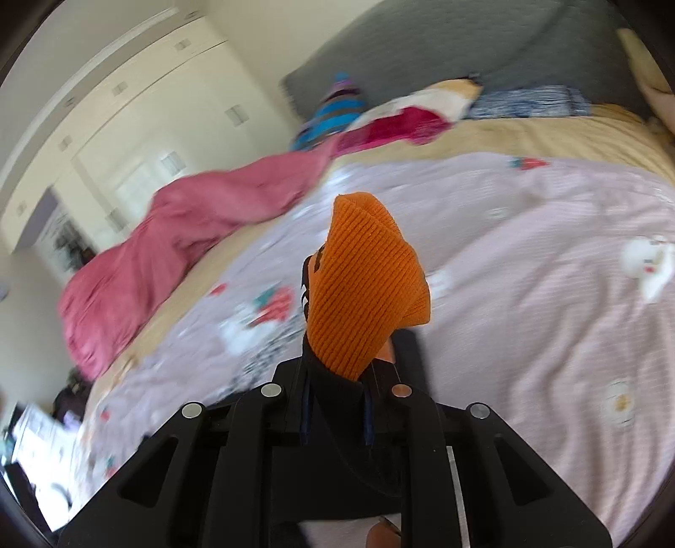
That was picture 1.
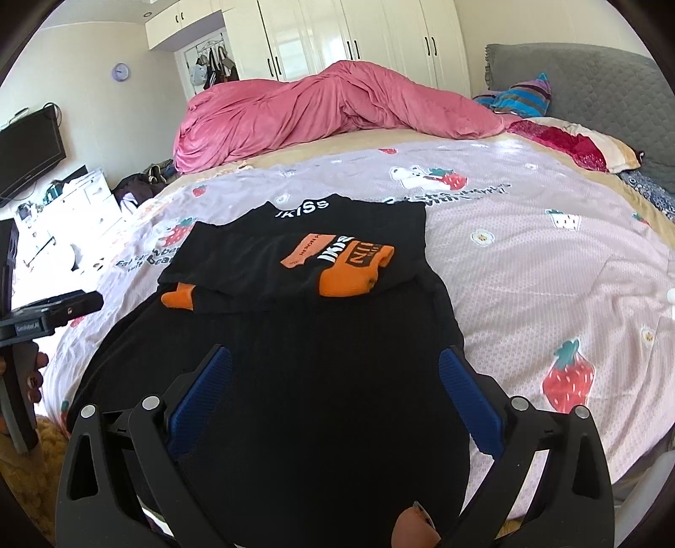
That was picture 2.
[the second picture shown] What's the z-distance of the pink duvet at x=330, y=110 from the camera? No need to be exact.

Around 103 cm

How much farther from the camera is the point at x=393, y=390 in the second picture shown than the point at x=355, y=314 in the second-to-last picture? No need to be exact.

8 cm

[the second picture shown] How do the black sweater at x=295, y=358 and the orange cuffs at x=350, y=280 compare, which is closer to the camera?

The black sweater

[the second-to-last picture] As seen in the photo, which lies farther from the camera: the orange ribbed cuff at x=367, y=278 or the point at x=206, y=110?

The point at x=206, y=110

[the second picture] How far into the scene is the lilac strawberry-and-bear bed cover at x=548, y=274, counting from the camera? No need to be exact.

Around 21 cm

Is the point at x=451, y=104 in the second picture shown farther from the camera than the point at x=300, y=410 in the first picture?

Yes

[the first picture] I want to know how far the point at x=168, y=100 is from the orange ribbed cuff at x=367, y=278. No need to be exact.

Around 292 cm

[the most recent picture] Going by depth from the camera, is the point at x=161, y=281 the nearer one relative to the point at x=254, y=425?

No

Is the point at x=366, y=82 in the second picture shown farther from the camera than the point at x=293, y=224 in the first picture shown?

Yes

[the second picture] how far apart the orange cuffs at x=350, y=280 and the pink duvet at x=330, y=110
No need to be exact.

Around 111 cm

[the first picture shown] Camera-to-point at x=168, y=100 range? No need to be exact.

Around 171 cm

